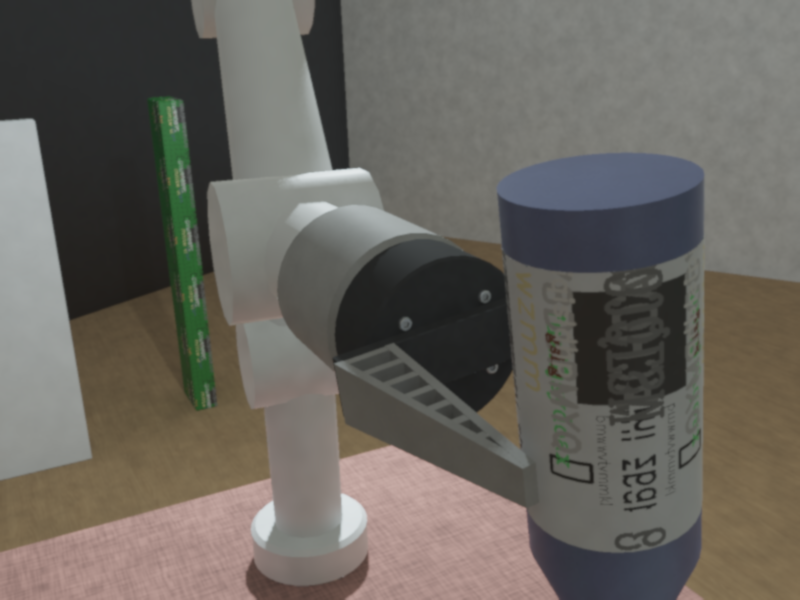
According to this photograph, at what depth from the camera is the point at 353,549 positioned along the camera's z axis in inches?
26.88

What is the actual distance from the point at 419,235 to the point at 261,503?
0.539 meters

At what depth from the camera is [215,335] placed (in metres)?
3.169

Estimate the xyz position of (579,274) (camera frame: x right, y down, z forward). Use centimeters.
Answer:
(4.1, -0.6, 18.9)

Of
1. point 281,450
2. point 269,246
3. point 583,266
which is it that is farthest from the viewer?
point 281,450

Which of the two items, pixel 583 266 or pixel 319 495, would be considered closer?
pixel 583 266

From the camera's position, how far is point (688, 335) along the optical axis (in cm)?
20.0

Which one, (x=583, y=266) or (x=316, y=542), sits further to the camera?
(x=316, y=542)

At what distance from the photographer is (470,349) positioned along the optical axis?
30.7 centimetres

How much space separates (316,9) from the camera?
4332mm

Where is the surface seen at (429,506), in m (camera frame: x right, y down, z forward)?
(0.028, 0.195, 0.782)

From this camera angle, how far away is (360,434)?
2357mm

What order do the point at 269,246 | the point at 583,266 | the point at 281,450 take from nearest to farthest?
the point at 583,266 → the point at 269,246 → the point at 281,450

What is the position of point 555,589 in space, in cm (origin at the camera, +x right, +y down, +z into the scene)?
(4.5, 8.4, 24.1)

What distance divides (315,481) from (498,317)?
398 millimetres

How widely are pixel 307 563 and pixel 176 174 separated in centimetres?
183.1

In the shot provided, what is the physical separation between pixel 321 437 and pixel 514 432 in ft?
5.716

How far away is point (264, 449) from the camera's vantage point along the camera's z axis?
229.2cm

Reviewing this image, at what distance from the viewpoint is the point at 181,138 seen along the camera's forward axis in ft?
7.536

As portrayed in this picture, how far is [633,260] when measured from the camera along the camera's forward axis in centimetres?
18.6

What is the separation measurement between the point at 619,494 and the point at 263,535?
525 mm

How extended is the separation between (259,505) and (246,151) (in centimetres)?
43.5
